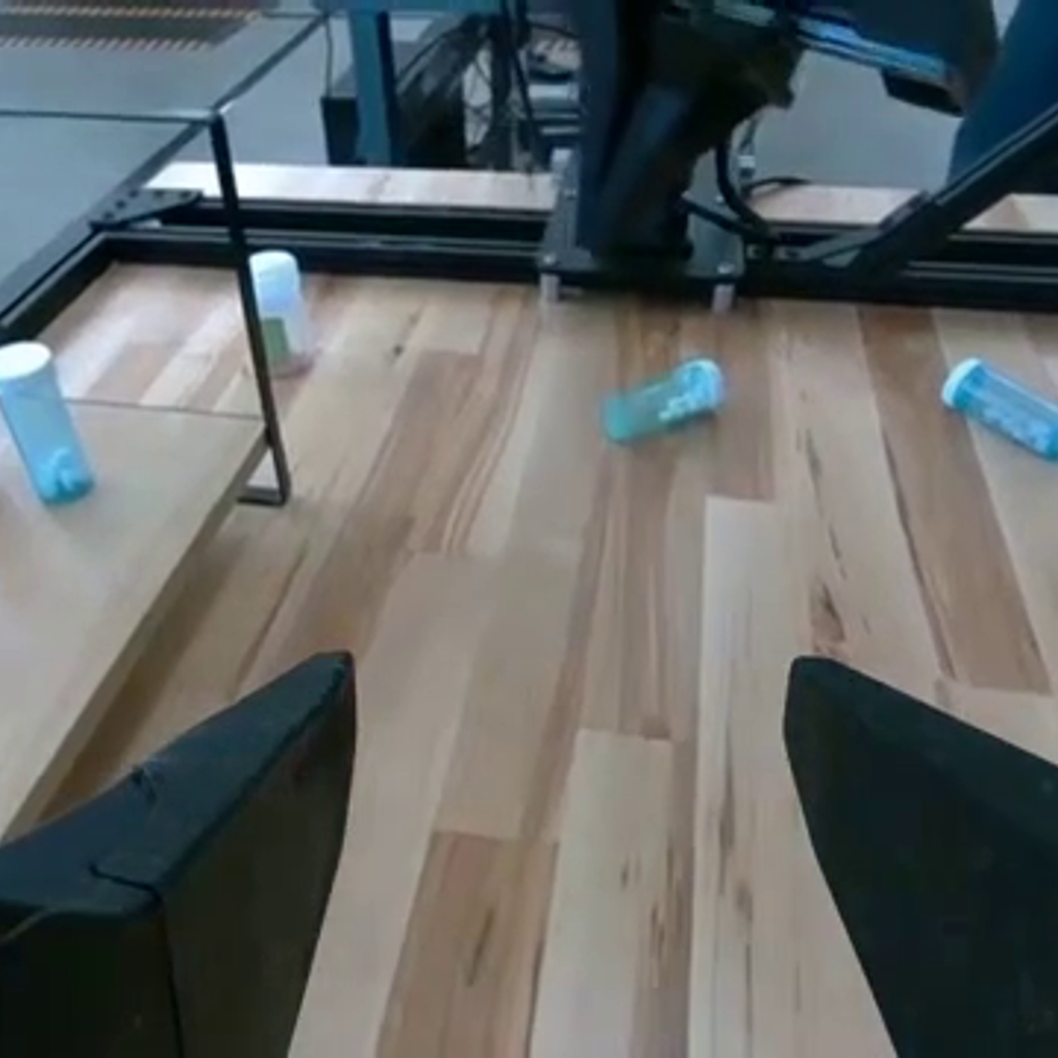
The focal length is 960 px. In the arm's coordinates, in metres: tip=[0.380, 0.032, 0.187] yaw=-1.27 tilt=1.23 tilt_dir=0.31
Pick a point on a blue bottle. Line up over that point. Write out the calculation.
Blue bottle: at (983, 395)
Where the gripper would land: below the image
Gap right in the image ≈ 0.225 m
Gap up in the image ≈ 0.345 m
Image right, in the arm's axes = (cos(yaw), sin(yaw)) = (cos(-1.27), sin(-1.27)) = (0.296, -0.955)
Image up, in the arm's axes = (-sin(yaw), cos(yaw)) = (0.955, 0.296)
Move = gap right × image right + gap up × image up = 0.225 × (0.296, -0.955) + 0.345 × (0.955, 0.296) = (0.396, -0.113) m
Target = tip + move = (0.380, 0.032) + (0.396, -0.113) = (0.776, -0.081) m
Length of the move = √(0.396² + (-0.113)²) = 0.412 m
Lined up before moving (within 0.02 m)? 0.412 ≥ 0.02, so no
